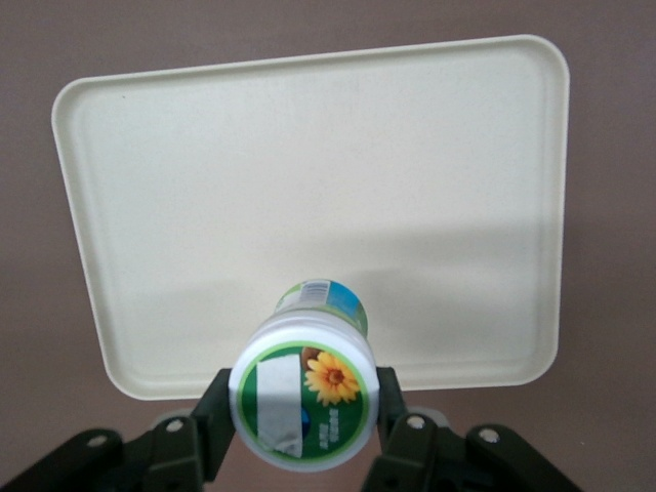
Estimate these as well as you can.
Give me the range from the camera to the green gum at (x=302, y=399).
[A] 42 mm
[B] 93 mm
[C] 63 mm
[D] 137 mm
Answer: D
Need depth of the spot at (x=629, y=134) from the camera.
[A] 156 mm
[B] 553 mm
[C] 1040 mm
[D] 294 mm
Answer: D
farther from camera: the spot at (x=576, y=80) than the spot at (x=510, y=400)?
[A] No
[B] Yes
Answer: A
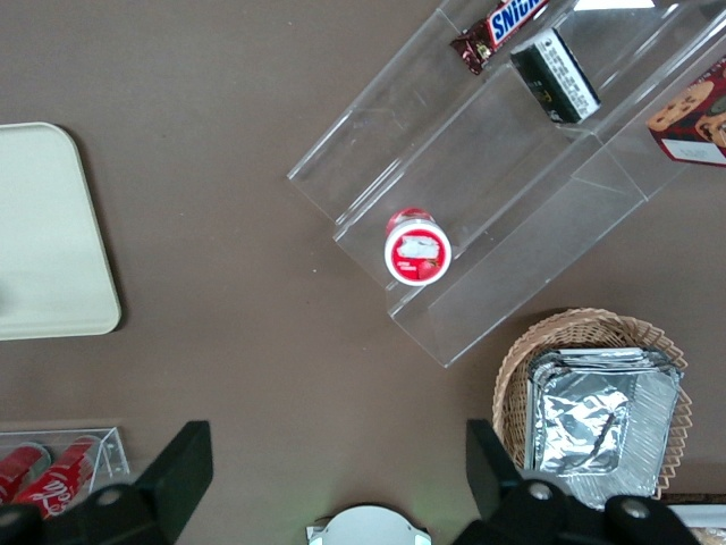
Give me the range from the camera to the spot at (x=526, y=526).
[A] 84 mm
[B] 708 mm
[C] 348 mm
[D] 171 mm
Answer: A
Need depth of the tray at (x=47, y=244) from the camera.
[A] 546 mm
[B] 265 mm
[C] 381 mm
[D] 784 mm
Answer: A
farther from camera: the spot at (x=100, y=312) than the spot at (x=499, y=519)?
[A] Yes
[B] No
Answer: A
